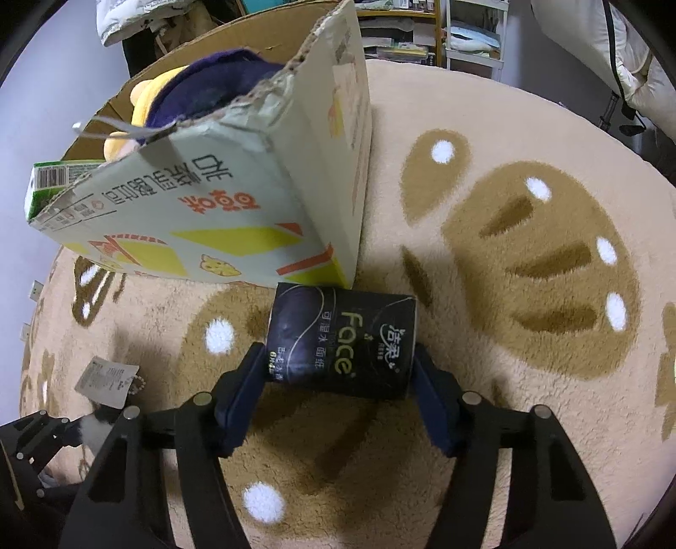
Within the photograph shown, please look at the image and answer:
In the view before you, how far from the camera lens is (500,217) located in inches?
5.27

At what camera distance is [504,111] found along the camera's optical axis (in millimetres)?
177

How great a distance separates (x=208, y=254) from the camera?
4.08 inches

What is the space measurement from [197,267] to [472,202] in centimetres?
16.4

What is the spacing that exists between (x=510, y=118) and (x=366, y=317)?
23.7 cm

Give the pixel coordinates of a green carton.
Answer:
(46, 186)

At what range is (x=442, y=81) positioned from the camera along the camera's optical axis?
0.21 metres

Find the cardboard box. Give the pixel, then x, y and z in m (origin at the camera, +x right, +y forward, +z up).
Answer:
[190, 220], at (-0.048, 0.075, 0.020)

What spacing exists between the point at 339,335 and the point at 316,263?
0.104 ft

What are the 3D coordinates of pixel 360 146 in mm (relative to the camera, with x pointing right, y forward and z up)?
(12, 123, 70)

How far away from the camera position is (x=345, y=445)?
10.9 centimetres

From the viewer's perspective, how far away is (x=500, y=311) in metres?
0.12

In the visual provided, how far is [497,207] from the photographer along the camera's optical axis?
13.7 centimetres

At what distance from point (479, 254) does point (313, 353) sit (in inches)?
4.02

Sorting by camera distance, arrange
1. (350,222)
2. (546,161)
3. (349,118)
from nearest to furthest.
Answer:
(349,118) < (350,222) < (546,161)

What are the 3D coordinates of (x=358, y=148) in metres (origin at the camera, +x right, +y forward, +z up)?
(0.011, 0.118, 0.065)

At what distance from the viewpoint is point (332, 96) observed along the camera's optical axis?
65 mm

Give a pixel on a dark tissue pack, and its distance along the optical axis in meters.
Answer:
(342,342), 0.106 meters

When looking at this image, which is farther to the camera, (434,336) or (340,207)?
(434,336)
